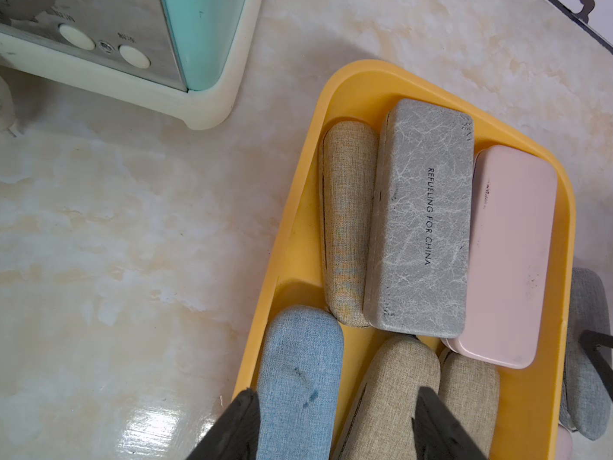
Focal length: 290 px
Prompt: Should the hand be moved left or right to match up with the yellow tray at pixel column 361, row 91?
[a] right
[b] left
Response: [a]

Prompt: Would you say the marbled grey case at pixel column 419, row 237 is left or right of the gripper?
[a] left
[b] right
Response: [b]

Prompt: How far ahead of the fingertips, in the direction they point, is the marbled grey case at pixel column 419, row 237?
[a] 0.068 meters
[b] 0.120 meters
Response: [b]

